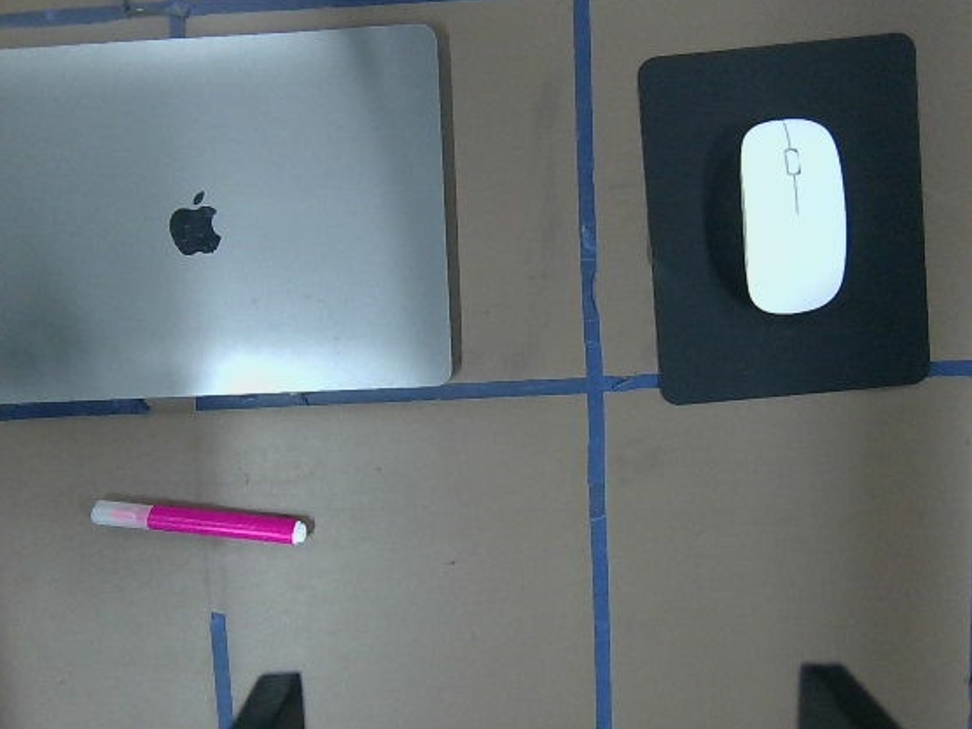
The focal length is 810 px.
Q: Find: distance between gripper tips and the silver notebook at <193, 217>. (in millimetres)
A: approximately 407 millimetres
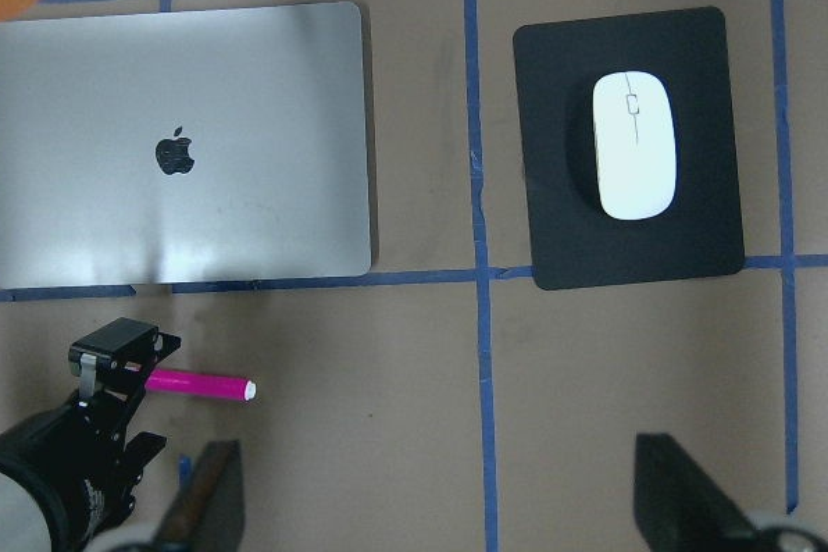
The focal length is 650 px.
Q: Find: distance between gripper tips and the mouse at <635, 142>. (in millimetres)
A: approximately 379 millimetres
